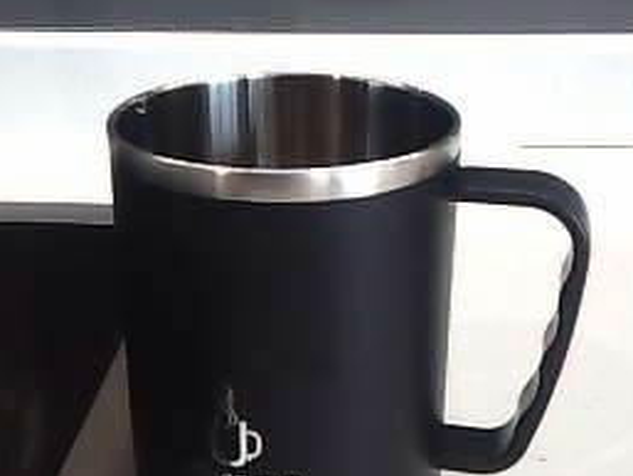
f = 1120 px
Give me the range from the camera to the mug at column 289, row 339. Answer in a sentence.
Looking through the camera, the mug at column 289, row 339 is about 9.5 inches away.
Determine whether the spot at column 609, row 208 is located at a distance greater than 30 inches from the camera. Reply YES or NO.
NO
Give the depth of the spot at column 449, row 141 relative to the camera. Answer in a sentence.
The spot at column 449, row 141 lies at roughly 9.6 inches from the camera.
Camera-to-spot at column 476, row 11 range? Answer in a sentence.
Along the camera's viewing axis, the spot at column 476, row 11 is 23.9 inches out.
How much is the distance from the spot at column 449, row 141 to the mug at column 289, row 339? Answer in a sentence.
The estimated distance from the mug at column 289, row 339 to the spot at column 449, row 141 is 2.2 inches.
